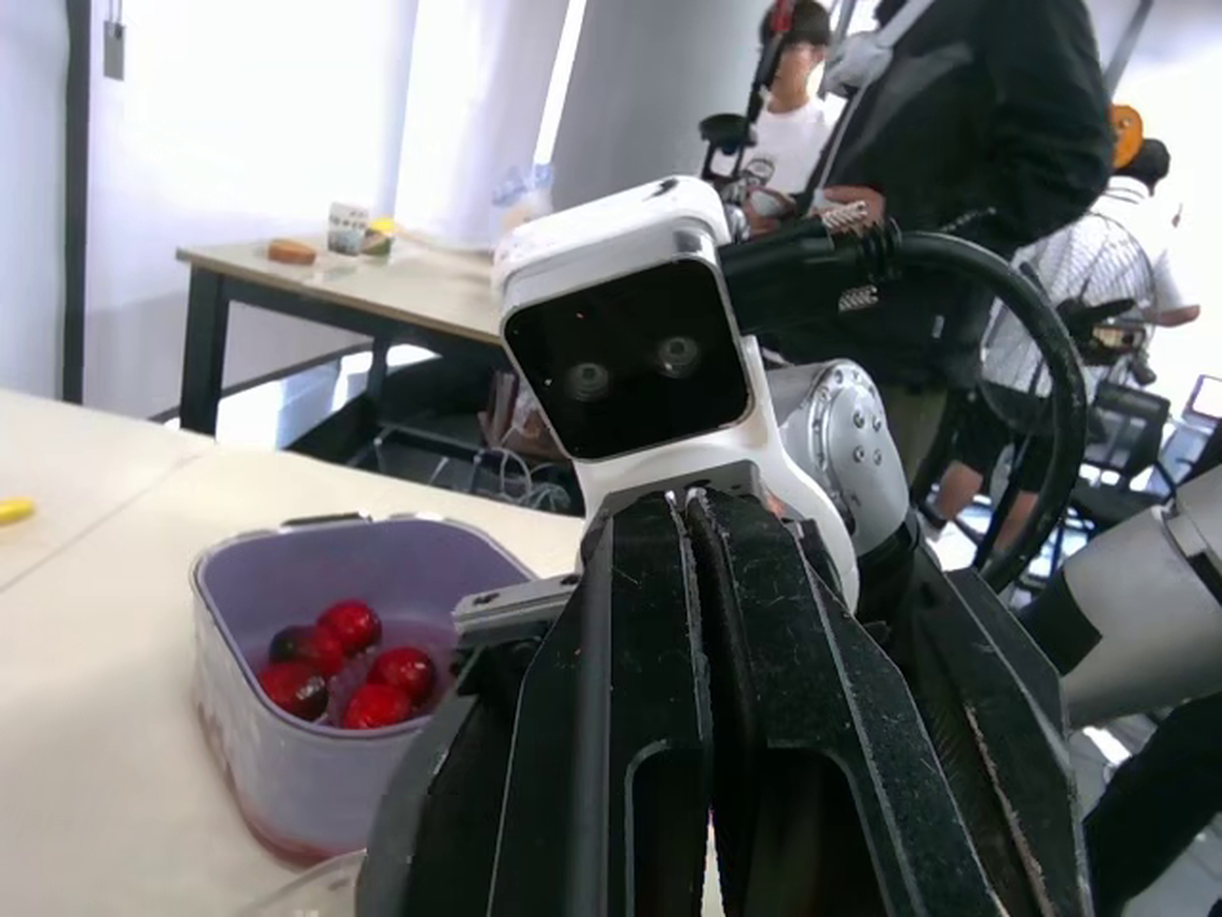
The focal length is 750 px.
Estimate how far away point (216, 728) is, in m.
0.31
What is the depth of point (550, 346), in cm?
13.6
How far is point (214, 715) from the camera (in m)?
0.31
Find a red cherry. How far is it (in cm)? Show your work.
Position in the image: (379, 705)
Endpoints: (348, 706), (411, 706)
Apparent span = 411 − 348 = 63 px
Actual span ≈ 2.8 cm
Depth = focal length × actual span ÷ apparent span = 750 × 2.8 ÷ 63 = 33.3 cm
